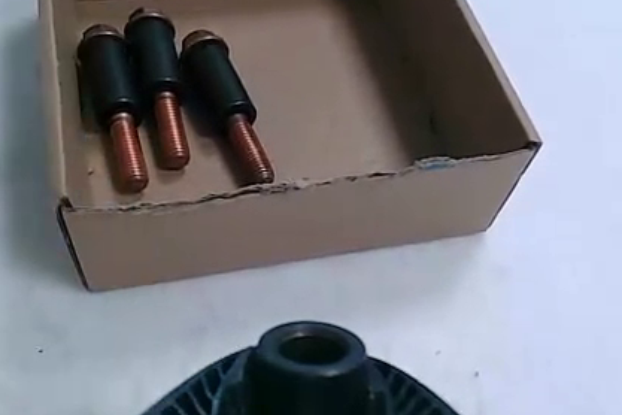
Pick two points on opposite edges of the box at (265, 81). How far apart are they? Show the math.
Actual size ~ 15.0 cm
Edges: (45, 99), (499, 63)
Size in the image = sqrt((499 - 45)**2 + (99 - 63)**2) = 455 px
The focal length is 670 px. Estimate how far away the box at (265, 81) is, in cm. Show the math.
Depth = focal length * actual size / size in the image = 670 * 15.0 / 455 = 22.1 cm
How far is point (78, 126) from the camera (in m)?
0.239
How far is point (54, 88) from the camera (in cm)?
20.3
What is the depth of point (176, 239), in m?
0.208
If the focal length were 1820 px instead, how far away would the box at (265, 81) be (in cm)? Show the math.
Depth = focal length * actual size / size in the image = 1820 * 15.0 / 455 = 60.0 cm
